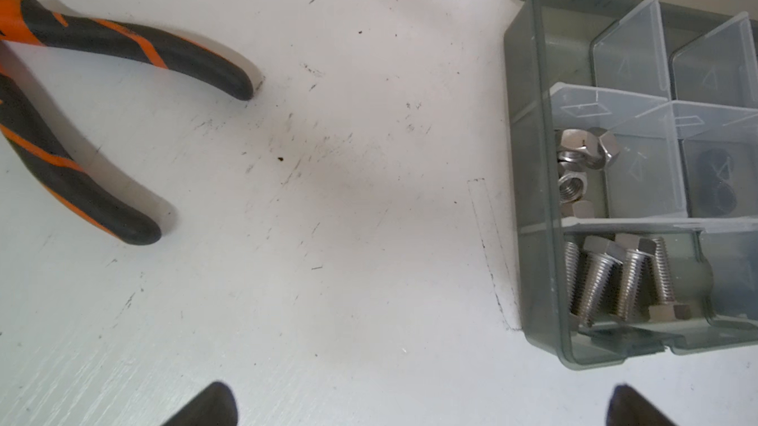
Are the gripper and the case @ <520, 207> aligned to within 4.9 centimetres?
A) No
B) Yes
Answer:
A)
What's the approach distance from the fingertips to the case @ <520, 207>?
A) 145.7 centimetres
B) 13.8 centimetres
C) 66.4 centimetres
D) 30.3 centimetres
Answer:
B)
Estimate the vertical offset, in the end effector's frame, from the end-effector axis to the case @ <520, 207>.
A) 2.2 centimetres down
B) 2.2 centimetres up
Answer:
A)
